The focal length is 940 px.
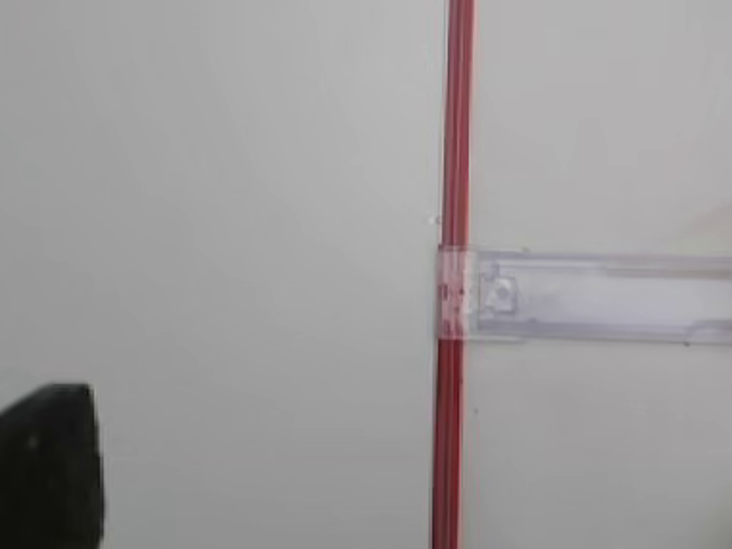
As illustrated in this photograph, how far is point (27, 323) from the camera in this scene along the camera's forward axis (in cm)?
41.7

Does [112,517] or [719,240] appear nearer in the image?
[719,240]

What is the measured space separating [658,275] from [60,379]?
0.835 feet

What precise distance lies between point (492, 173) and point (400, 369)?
90 mm

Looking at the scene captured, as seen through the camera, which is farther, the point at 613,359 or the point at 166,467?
the point at 166,467

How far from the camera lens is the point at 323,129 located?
1.311 feet

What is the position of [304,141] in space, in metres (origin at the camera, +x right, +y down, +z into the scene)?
(-0.026, -0.057, 0.401)

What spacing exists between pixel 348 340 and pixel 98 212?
0.122 metres

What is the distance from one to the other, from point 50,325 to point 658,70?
278mm

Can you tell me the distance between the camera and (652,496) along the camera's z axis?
1.227 feet

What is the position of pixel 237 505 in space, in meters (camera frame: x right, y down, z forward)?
(-0.053, 0.095, 0.400)

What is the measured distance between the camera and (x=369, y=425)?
392 millimetres

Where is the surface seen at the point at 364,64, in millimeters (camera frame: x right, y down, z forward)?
(-1, -90, 398)

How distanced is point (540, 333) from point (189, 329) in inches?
5.82

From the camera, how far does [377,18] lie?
15.65 inches

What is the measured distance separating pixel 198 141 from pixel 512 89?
5.35 inches

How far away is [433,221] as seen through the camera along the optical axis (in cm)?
39.1

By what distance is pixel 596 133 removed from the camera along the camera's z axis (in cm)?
38.1

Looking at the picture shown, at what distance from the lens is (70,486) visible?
11.5cm

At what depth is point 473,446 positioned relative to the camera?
1.265 ft
